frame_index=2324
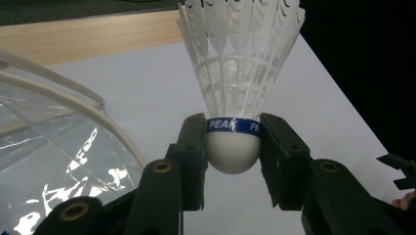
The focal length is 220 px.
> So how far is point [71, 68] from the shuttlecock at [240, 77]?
0.347 meters
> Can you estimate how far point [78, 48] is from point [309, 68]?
0.503 meters
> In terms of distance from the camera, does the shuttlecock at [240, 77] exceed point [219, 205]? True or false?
False
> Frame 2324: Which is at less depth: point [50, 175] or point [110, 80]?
Point [50, 175]
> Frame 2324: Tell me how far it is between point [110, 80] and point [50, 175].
0.159 meters
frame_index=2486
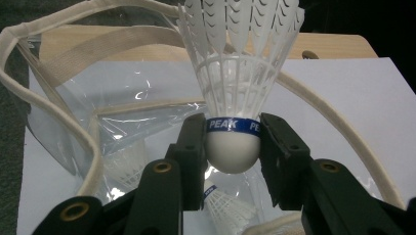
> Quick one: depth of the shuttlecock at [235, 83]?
0.085 meters
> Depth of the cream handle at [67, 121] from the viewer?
0.134 meters
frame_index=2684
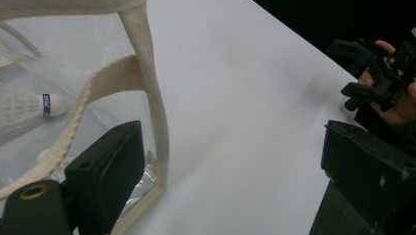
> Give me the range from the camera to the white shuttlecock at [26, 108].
0.240 meters
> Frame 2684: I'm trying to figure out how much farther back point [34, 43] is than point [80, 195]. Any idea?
0.236 meters
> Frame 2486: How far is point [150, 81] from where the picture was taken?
0.361 meters
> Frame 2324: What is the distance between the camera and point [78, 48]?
0.378 meters
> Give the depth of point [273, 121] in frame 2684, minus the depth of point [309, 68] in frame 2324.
-0.177 meters
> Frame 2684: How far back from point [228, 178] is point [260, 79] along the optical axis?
0.138 meters
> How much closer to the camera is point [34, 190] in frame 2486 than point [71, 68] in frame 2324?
0.075 meters
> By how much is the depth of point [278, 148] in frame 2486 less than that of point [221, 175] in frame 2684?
0.205 meters
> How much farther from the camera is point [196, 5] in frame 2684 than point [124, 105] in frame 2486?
0.167 meters
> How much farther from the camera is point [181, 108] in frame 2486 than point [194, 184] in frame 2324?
0.276 meters
